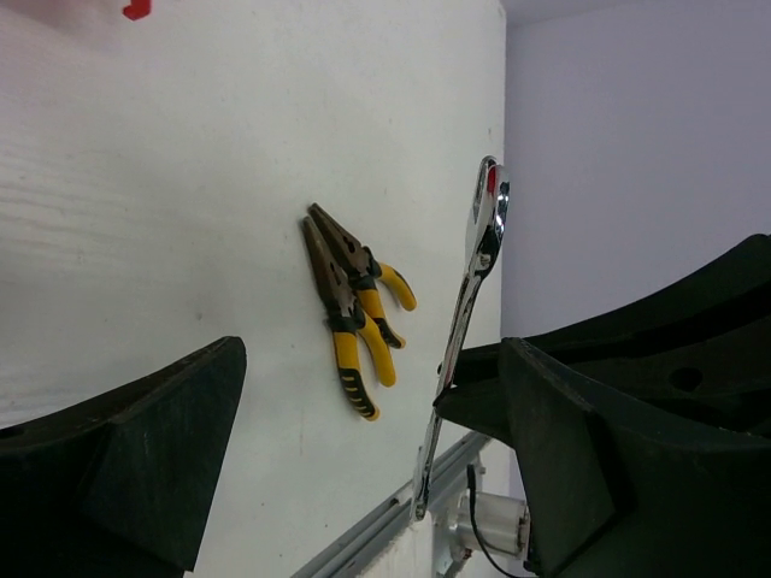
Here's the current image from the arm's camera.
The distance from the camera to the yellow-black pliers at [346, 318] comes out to 12.6 inches.
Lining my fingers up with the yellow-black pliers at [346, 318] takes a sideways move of 0.9 inches left.
